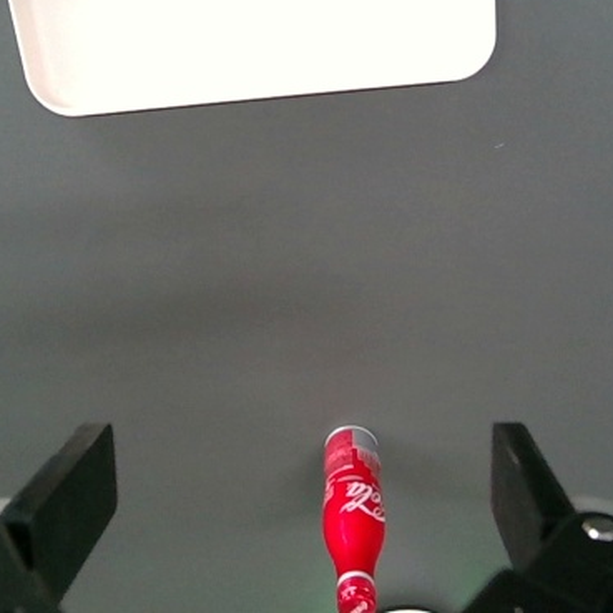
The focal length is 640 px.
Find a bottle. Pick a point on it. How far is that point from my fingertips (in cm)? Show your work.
Where the fingertips would meet: at (296, 435), depth ≈ 15.5 cm
Bottle: at (353, 509), depth ≈ 51.9 cm
Ahead = object depth - fingertip depth = 51.9 - 15.5 = 36.4 cm
Right of the fingertips ≈ 2.3 cm
Down from the fingertips ≈ 18.6 cm
Total distance = √(ahead² + right² + down²) = √(36.4² + 2.3² + 18.6²) = 40.9 cm
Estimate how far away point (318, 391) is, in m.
0.611
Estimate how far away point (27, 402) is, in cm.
61.0
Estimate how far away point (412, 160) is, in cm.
54.9
